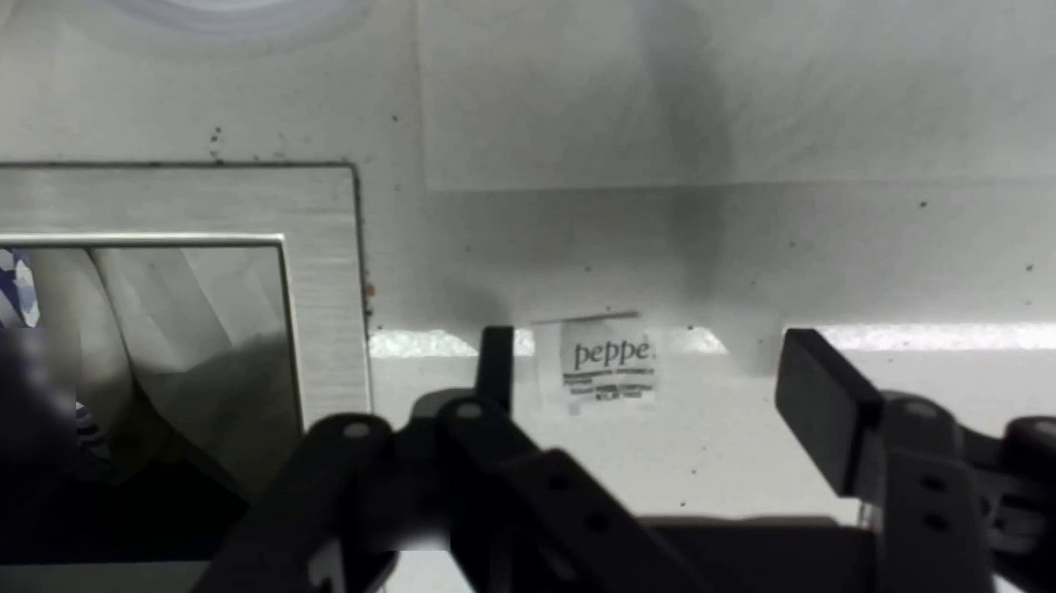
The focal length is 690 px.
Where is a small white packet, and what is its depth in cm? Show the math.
Pixel: (595, 352)
Endpoints: (538, 373), (655, 361)
Span in the image = √((655 − 538)² + (373 − 361)²) = 118 px
Real span ≈ 3.0 cm
Distance from the camera = focal length × real span / span in the image = 690 × 3.0 / 118 = 17.5 cm
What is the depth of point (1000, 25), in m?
0.148
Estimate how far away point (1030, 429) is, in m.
0.114
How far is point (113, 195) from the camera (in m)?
0.153
